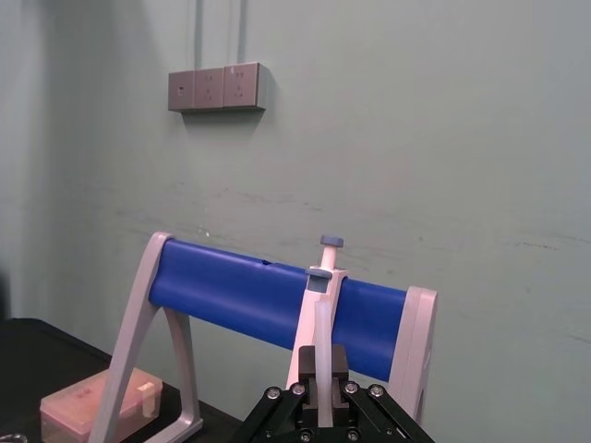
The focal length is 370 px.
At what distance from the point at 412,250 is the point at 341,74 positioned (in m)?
0.350

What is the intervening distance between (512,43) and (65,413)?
779 millimetres

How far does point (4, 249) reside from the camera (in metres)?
1.449

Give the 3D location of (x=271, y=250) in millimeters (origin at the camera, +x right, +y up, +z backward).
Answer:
(-61, -50, -789)

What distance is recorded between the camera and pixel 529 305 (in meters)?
0.552

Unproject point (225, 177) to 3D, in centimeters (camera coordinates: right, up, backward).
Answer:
(-16.9, 11.5, -83.8)

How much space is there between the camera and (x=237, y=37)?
2.587ft

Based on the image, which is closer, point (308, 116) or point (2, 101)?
point (308, 116)

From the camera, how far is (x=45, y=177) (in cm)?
124.5

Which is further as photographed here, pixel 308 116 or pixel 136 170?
pixel 136 170

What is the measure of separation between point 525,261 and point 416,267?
16.4cm

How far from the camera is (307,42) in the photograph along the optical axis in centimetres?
70.5

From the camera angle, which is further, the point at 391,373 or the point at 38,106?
the point at 38,106

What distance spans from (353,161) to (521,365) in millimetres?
435

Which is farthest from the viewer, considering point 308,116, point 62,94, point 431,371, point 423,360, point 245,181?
point 62,94

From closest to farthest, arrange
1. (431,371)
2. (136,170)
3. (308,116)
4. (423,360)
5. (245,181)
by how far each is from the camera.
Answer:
(423,360), (431,371), (308,116), (245,181), (136,170)

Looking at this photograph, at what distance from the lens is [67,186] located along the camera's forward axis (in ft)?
3.867

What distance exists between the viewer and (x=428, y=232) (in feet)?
2.037

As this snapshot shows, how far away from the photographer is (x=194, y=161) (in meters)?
0.883

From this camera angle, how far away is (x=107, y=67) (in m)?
1.026

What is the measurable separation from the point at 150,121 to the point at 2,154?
880 mm

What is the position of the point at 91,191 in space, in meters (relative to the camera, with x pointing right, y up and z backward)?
(-0.638, 0.110, -1.111)

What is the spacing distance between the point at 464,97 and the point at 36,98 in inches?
53.53
